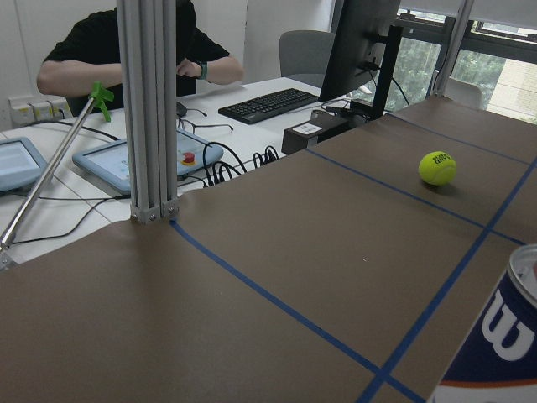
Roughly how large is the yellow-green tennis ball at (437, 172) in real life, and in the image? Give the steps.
Actual size ≈ 6.3 cm
Opposite edges: (437, 151), (437, 185)
Size in the image = 185 - 151 = 34 px
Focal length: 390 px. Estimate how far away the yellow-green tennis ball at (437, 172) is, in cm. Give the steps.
Depth = focal length × actual size / size in the image = 390 × 6.3 / 34 = 72.3 cm
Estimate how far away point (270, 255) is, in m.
0.498
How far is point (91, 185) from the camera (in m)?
0.756
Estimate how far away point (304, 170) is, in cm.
70.1
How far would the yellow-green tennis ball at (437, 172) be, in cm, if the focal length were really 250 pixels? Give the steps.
Depth = focal length × actual size / size in the image = 250 × 6.3 / 34 = 46.3 cm
